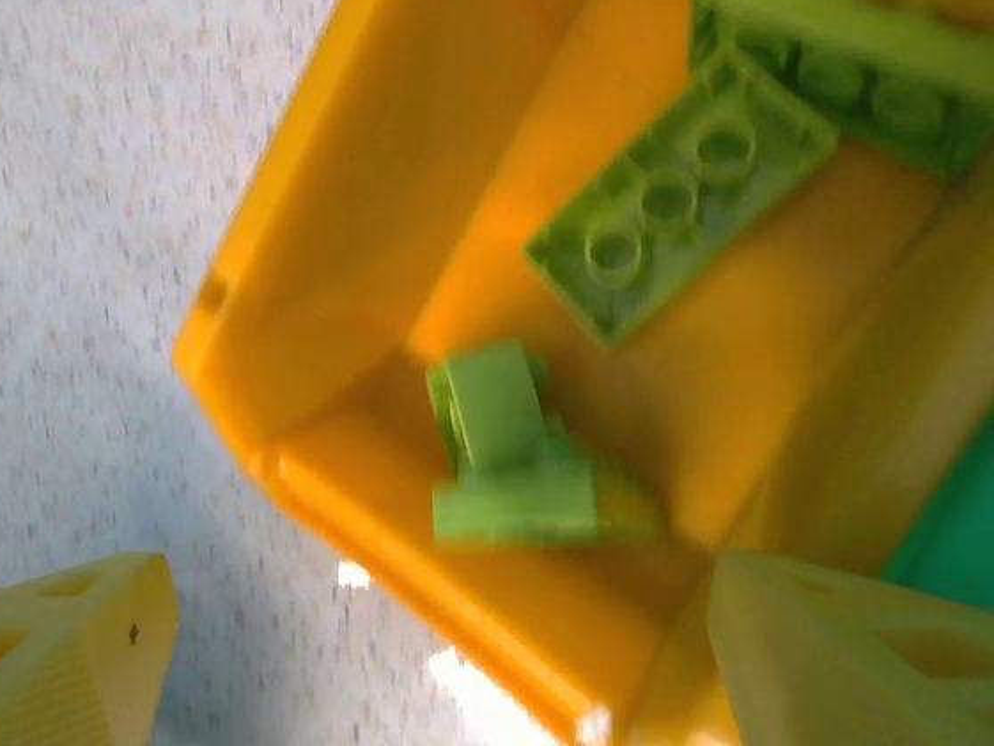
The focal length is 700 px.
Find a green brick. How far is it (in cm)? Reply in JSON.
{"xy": [736, 142], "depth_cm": 14.9}
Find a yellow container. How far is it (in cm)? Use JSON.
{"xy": [504, 45], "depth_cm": 16.1}
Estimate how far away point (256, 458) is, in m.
0.169
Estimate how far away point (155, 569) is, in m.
0.087
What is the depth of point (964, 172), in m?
0.142
